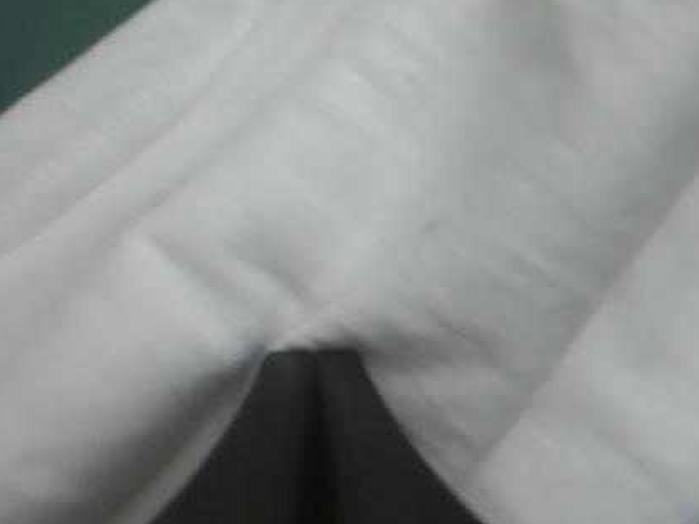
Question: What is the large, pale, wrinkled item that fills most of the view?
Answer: It is a piece of white fabric, possibly a garment.

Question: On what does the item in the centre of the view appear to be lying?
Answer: The white fabric appears to be lying on a dark green surface.

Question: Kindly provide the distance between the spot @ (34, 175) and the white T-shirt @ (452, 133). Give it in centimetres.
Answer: 6.0 cm.

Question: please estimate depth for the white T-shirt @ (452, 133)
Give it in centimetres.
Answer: 12.1 cm.

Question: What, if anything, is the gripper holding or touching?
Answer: White fabric

